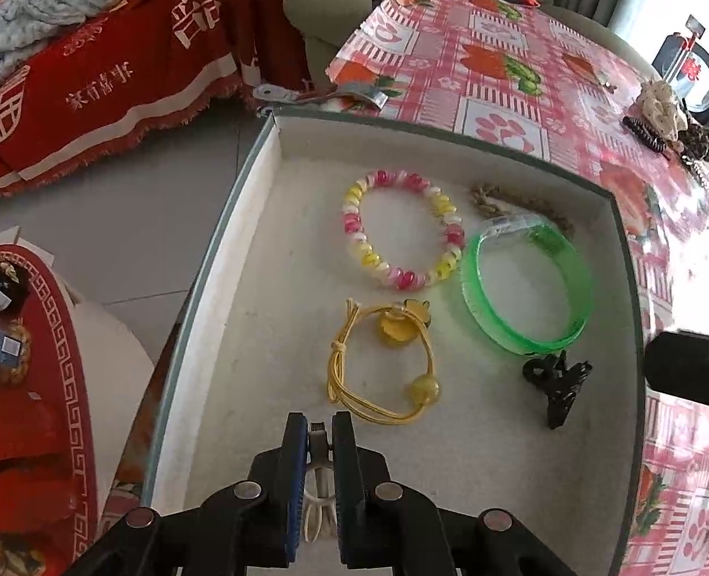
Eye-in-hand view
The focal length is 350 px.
Query: Is the shallow box located at (x=261, y=263) or is the small white clip located at (x=320, y=503) the farther one from the camera? Answer in a sentence.
Result: The shallow box lies farther out.
Query: Need depth of the spot at (x=540, y=101) from the camera. Give it in millimeters. Tell me briefly.
Result: Looks like 257mm.
Query: Okay, how far behind the spot at (x=488, y=452) does the spot at (x=608, y=293) sit? Give it in millimeters. Answer in a sentence.
Result: The spot at (x=608, y=293) is 28mm farther back.
Query: When you look at this picture and think about how far things are from the camera, which would you say is nearer, the spot at (x=532, y=113) or the spot at (x=33, y=373)? Tell me briefly.
Result: the spot at (x=532, y=113)
Query: Guess how far the spot at (x=594, y=378) is from the lens. Give it in millimeters. Tell me briefly.
Result: Close to 152mm.
Query: How far is the spot at (x=495, y=259) from where the picture was taken? Give it in millimeters. Tell me briefly.
Result: 174mm.
